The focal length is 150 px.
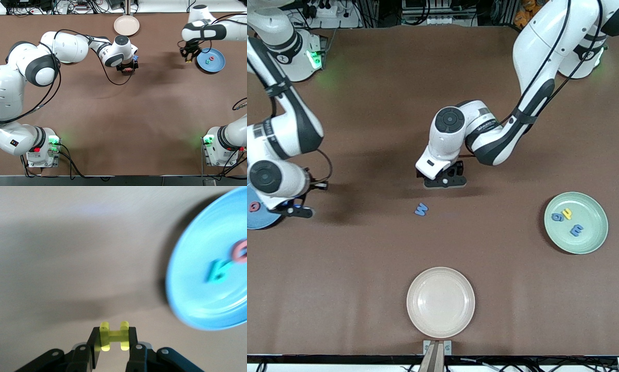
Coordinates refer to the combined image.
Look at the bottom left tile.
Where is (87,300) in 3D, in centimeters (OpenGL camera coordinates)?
(-5.1, -2.9, -20.7)

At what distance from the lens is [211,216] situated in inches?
7.09

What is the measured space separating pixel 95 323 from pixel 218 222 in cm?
21.6

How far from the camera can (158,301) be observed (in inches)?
8.85

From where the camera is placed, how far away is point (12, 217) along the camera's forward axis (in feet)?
0.512

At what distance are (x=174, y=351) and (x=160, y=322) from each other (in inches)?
5.34

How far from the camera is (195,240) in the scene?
7.52 inches

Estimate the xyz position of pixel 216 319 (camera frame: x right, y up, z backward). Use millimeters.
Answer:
(148, -64, -238)

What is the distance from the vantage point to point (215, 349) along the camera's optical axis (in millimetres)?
289

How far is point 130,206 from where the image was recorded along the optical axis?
169mm

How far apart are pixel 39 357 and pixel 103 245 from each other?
0.419 ft

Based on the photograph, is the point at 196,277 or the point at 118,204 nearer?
the point at 118,204

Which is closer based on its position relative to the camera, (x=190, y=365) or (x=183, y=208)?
(x=190, y=365)

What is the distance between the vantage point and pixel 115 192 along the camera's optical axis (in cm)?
16.1

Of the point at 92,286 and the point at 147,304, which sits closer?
the point at 92,286

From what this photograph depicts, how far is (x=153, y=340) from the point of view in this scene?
25.5 centimetres

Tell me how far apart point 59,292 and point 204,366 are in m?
0.318

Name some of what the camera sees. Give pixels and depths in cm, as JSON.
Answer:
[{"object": "blue plate", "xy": [200, 302], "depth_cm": 23.1}]
